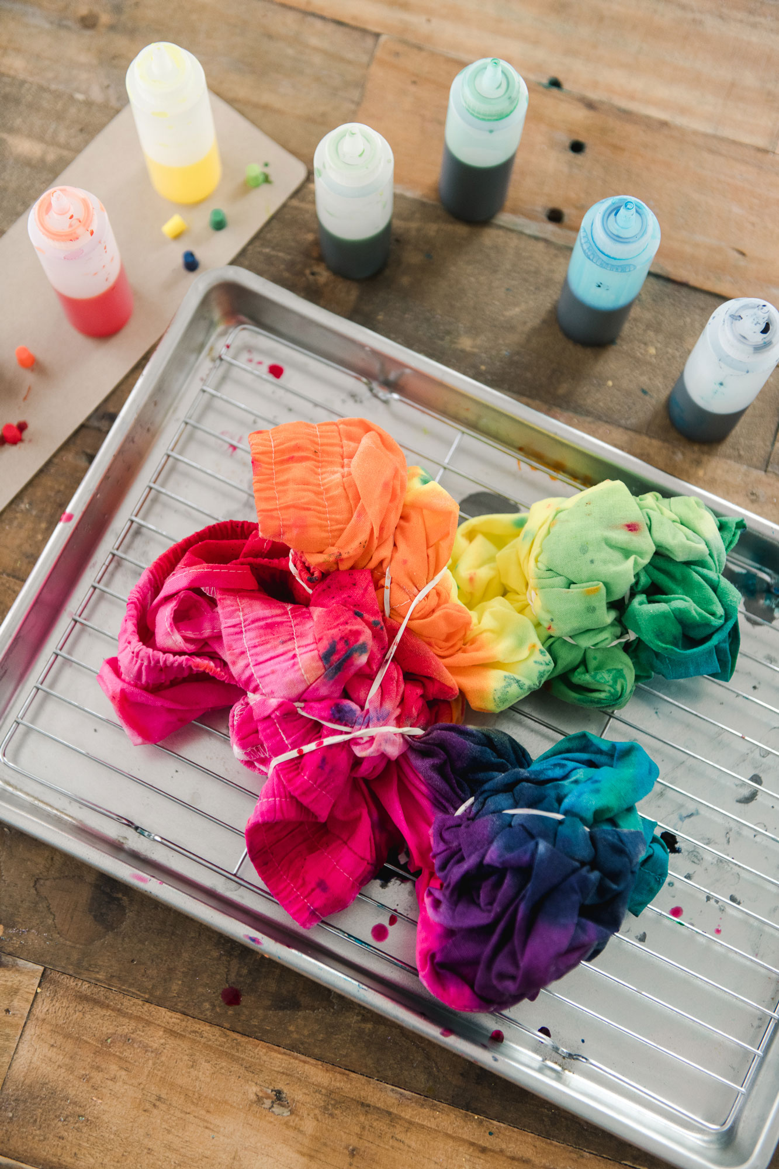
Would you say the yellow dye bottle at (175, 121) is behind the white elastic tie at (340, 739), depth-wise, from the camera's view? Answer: Yes.
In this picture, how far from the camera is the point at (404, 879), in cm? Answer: 81.9 cm.
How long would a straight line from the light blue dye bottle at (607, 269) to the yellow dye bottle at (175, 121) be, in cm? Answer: 32.2 cm.
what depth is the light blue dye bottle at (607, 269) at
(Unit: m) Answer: 0.849 m.
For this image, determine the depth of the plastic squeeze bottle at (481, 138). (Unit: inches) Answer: 34.5 in.
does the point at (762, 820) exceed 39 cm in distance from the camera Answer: Yes.
